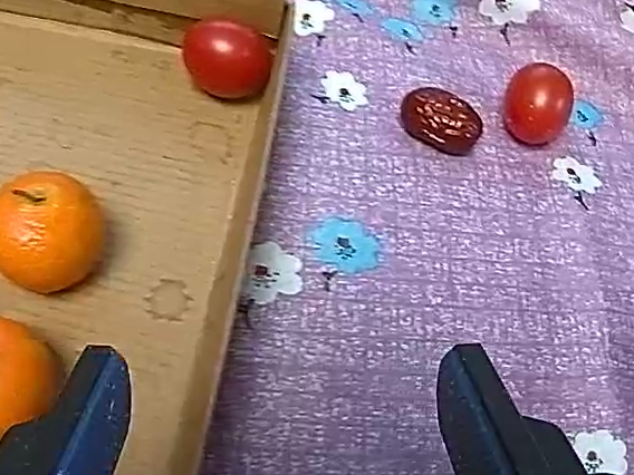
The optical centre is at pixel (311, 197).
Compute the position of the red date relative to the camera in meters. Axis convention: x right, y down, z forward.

(0.059, -0.022, 0.249)

